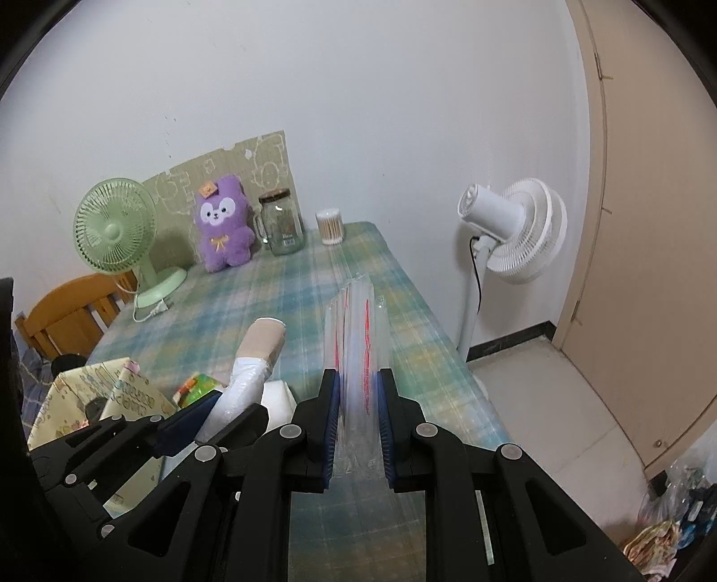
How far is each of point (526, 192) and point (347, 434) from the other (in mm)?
713

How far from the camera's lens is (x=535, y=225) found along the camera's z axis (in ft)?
1.693

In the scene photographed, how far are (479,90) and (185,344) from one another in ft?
3.039

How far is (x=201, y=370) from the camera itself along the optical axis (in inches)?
13.36

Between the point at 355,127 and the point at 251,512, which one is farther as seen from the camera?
the point at 355,127

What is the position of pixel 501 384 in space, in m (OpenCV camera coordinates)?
(0.632, 0.330, 1.053)

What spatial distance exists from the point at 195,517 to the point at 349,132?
0.721 m

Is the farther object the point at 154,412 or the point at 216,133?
the point at 216,133

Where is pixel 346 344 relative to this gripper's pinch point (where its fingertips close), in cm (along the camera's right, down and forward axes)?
(-0.6, -1.8, 1.0)

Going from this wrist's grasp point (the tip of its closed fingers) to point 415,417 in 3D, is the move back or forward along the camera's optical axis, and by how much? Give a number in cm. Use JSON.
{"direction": "back", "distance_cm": 4.1}

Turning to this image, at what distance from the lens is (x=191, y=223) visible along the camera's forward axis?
62.4 cm

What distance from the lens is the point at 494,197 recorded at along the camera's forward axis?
551mm

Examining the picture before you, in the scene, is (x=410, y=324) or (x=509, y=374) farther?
(x=509, y=374)

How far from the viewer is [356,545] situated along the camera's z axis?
155mm

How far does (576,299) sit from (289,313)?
3.881 ft

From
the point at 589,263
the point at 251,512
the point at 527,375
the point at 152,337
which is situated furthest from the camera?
the point at 527,375

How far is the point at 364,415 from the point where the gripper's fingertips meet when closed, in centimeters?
1.7

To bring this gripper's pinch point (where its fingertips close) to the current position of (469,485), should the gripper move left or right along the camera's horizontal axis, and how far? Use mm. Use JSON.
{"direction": "right", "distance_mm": 27}

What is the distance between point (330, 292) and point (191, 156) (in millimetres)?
523

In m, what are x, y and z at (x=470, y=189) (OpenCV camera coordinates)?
(0.279, -0.292, 0.590)

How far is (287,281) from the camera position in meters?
0.502

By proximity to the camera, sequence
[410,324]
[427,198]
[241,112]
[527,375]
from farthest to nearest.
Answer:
1. [527,375]
2. [427,198]
3. [241,112]
4. [410,324]

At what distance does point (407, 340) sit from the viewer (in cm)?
33.3

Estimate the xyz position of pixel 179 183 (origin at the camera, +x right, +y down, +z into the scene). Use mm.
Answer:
(-460, -325, 555)

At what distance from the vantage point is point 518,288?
976mm

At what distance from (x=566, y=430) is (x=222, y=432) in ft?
3.971

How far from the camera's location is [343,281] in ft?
1.550
